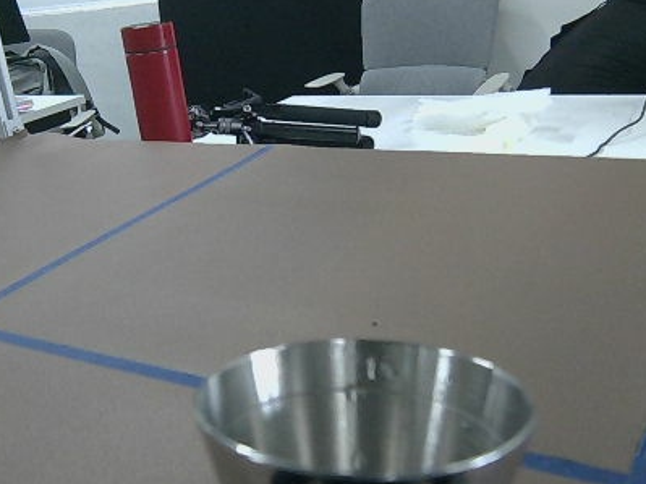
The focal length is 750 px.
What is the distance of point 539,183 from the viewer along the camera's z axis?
0.60m

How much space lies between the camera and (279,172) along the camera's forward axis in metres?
0.70

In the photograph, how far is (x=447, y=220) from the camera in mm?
548

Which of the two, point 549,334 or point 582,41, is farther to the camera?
point 582,41

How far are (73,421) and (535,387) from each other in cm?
21.7

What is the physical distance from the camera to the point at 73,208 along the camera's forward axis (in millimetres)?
664

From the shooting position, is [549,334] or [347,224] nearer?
[549,334]

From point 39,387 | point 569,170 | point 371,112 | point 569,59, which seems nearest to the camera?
point 39,387

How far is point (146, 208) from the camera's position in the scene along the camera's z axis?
64.4cm

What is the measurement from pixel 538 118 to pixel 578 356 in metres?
0.79

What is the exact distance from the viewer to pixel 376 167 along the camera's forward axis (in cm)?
68.5

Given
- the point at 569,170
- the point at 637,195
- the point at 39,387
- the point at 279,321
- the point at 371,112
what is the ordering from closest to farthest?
the point at 39,387 → the point at 279,321 → the point at 637,195 → the point at 569,170 → the point at 371,112

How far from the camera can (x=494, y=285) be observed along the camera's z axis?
1.463 feet

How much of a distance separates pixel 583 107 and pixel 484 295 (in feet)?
2.88

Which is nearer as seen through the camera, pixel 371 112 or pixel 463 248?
pixel 463 248

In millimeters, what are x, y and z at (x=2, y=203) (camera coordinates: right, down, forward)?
(-301, -36, 696)

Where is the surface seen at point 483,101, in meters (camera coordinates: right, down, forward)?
(0.242, -0.213, 1.150)

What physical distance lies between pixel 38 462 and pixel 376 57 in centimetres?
220.7

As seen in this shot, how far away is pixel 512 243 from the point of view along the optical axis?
500mm

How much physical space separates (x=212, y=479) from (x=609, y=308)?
231 millimetres

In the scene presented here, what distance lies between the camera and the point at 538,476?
29.3 centimetres

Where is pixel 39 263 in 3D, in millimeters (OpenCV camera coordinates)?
(-209, 16, 549)

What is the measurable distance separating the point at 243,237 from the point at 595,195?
0.26 metres
